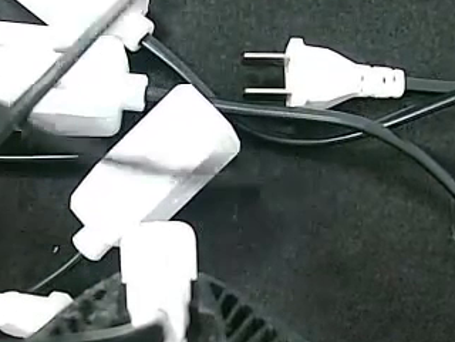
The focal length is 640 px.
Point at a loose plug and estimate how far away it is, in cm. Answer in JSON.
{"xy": [326, 73], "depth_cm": 20.0}
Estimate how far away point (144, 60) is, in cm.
21.5
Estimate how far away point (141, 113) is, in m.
0.207
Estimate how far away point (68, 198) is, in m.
0.205
